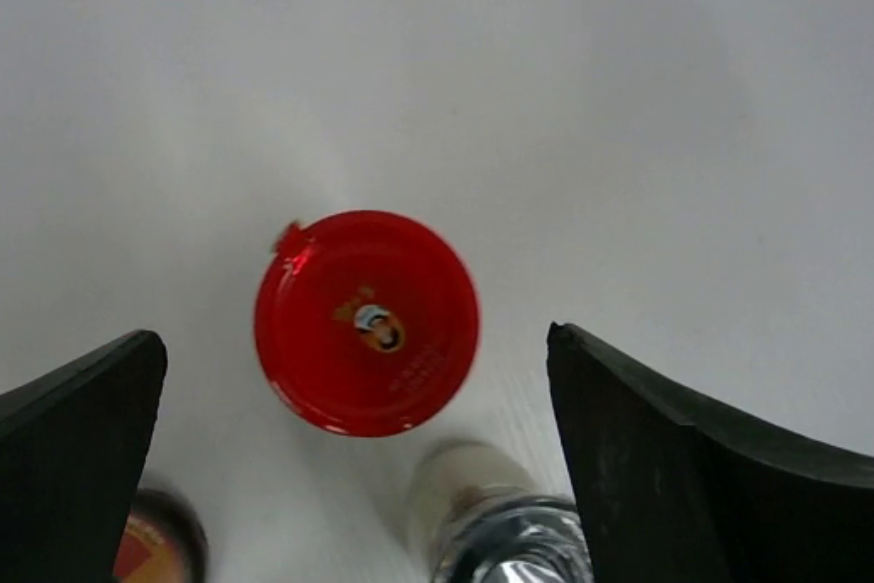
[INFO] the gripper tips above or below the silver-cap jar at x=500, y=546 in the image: Above
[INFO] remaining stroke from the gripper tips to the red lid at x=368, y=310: 0.029 m
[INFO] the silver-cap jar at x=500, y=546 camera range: 0.187 m
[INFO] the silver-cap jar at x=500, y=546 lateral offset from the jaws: Right 0.040 m
